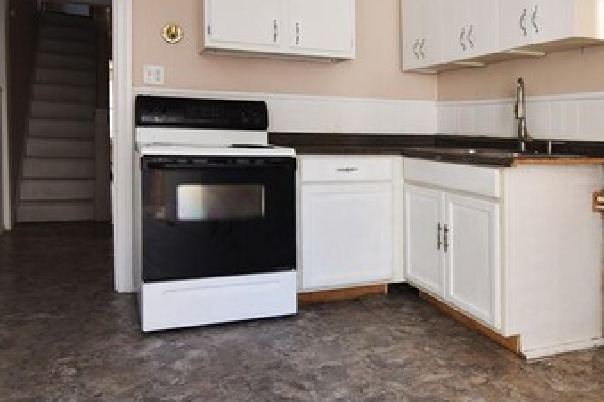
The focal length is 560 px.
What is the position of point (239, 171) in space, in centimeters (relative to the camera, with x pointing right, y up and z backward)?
(-29, 15, -271)

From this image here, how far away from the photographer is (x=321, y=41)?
3.20 metres

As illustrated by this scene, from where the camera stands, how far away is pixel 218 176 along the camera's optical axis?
269 centimetres

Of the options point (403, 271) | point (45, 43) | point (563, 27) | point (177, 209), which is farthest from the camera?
point (45, 43)

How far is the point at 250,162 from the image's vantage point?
2721mm

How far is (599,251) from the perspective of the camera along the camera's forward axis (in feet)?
7.86

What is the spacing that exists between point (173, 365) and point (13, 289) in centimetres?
160

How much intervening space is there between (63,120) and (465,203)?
536cm

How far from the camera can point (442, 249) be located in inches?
107

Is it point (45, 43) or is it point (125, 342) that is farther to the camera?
point (45, 43)

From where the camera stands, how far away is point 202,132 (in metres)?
3.16

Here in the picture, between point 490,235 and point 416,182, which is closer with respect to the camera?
point 490,235

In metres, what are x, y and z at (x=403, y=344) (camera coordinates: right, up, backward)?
(0.45, -0.62, -2.47)

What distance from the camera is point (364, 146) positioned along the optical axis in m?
3.47

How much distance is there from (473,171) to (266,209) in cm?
101

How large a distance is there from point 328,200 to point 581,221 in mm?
1270

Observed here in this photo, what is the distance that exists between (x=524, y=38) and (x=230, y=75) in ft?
5.63

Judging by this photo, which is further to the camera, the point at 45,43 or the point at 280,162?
the point at 45,43

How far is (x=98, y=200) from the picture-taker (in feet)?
19.6

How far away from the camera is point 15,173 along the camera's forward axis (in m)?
5.71

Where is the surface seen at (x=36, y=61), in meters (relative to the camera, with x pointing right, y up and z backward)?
(-3.08, 1.66, -6.82)

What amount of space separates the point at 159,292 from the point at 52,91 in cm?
490

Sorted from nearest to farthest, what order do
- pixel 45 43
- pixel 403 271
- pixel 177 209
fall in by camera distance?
pixel 177 209 → pixel 403 271 → pixel 45 43
